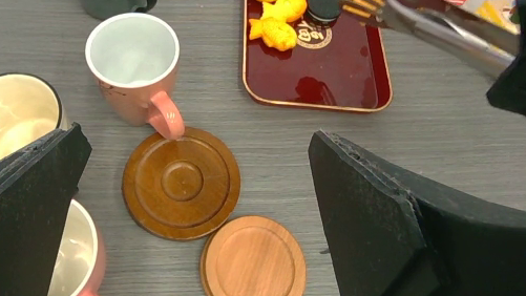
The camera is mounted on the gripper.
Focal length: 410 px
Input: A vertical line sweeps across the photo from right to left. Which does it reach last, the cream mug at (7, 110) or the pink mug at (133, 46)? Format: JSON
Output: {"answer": "the cream mug"}
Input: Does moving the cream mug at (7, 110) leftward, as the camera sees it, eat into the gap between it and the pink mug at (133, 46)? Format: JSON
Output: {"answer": "no"}
